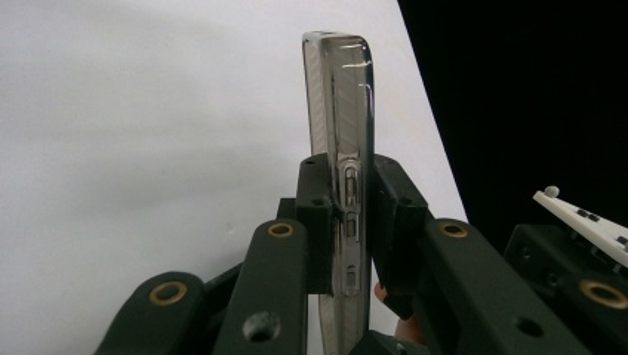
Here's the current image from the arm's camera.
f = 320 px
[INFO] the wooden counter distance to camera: Not in view.
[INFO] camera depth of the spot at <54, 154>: 14.0 cm.
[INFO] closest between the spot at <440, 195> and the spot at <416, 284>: The spot at <416, 284>.
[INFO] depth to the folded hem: Not in this picture.
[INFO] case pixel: <341, 95>
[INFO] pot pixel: No pot in view.
